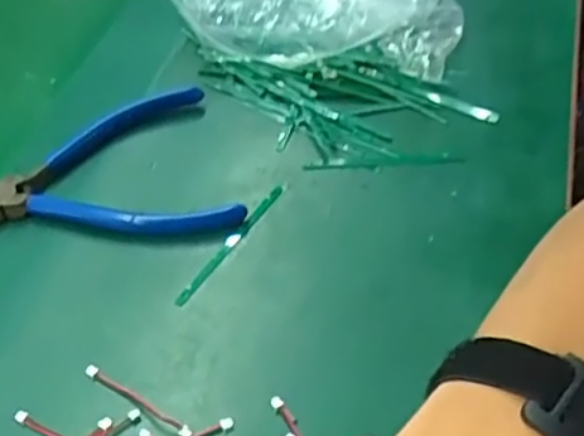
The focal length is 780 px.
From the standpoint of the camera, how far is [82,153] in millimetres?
434

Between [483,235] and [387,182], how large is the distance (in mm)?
60

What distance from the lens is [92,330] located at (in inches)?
13.79

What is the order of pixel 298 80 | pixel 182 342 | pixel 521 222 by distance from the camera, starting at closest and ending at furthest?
pixel 182 342, pixel 521 222, pixel 298 80

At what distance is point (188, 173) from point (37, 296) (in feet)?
0.36

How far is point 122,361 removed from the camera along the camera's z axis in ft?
1.12

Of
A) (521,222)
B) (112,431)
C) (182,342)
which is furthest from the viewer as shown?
(521,222)

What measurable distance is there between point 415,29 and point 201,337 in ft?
0.82

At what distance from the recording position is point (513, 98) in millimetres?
457

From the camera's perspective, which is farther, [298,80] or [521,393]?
[298,80]

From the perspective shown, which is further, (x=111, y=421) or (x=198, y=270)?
(x=198, y=270)

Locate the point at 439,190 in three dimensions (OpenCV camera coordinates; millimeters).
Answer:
(79, -14, 416)

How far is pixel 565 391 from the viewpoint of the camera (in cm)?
24.7

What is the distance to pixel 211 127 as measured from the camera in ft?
1.51

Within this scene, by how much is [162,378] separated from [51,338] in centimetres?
5.7

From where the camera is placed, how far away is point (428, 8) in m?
0.50

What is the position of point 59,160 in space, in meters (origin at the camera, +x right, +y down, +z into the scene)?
(-0.126, -0.031, 0.427)

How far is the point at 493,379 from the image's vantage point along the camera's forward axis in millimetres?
260

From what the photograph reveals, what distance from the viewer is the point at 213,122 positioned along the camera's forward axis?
464mm

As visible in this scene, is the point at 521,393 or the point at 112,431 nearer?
the point at 521,393

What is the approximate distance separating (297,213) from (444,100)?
126 mm

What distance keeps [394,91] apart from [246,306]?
6.93 inches

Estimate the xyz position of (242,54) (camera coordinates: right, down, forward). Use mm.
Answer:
(-30, -99, 479)
